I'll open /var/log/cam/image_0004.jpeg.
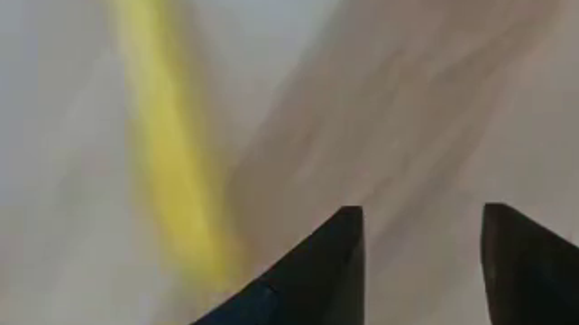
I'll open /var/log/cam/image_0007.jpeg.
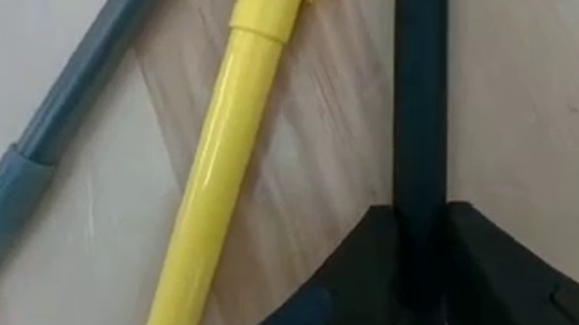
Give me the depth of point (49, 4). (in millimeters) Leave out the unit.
127
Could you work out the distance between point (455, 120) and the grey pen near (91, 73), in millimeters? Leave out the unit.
72
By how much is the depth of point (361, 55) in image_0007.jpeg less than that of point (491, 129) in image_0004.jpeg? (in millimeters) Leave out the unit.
29
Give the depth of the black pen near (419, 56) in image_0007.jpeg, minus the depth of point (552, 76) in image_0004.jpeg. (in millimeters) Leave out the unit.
-34
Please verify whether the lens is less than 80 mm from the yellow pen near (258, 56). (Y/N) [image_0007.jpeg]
N
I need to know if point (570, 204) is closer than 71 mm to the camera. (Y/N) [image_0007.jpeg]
N
